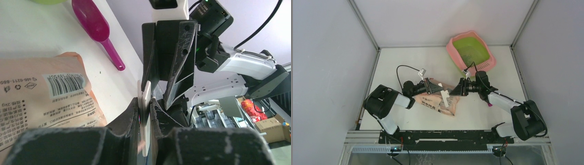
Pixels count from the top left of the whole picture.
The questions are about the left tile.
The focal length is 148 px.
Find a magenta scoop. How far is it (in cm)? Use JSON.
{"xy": [92, 20], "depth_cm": 37.4}
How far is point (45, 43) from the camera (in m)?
0.26
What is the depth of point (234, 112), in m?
1.09
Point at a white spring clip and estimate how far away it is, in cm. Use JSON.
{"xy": [145, 113], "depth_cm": 14.3}
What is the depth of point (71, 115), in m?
0.20
